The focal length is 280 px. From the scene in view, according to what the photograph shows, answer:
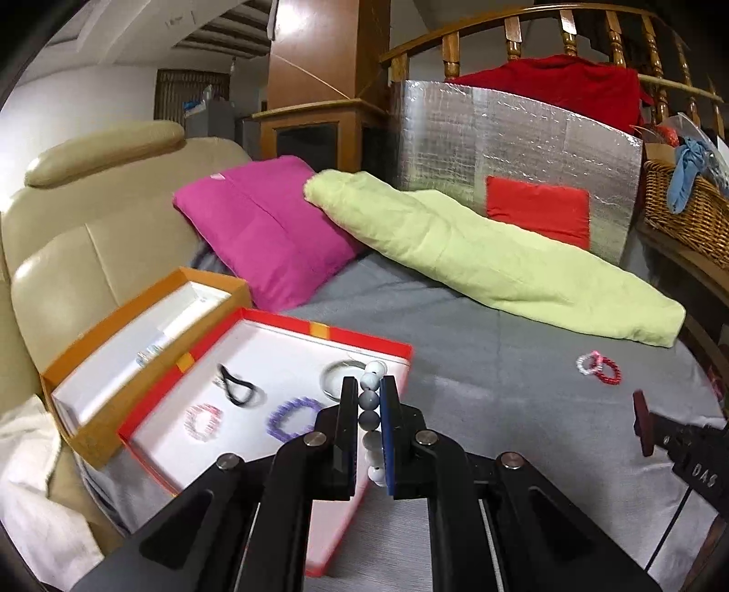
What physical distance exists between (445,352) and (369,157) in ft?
2.778

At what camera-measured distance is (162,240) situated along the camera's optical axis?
1.556 ft

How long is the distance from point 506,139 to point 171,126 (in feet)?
3.662

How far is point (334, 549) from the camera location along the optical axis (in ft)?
0.479

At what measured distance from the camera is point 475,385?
0.319 metres

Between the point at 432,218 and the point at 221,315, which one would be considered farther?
the point at 432,218

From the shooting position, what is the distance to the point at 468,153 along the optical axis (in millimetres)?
872

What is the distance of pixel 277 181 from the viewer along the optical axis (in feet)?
1.793

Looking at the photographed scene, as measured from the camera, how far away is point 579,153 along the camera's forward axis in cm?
67.2

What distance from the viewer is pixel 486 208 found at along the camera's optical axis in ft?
2.989

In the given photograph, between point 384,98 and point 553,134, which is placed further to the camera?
point 384,98

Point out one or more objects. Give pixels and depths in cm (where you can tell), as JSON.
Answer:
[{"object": "red tray", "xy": [365, 340], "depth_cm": 34.7}, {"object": "silver bangle", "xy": [337, 374]}, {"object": "purple bead bracelet", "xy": [292, 418]}, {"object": "grey-and-white bead bracelet", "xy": [370, 401]}, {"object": "black hair tie", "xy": [235, 388]}, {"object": "orange box", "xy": [114, 410]}]

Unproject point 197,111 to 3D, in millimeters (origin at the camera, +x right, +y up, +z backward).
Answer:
(-2544, 3069, -2860)

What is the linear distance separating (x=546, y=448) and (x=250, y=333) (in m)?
0.416

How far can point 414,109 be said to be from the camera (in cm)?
84.7

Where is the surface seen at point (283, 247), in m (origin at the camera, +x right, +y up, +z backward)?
(-0.141, 0.113, -0.469)

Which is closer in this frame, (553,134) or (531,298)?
(531,298)

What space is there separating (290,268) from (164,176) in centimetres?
49.1
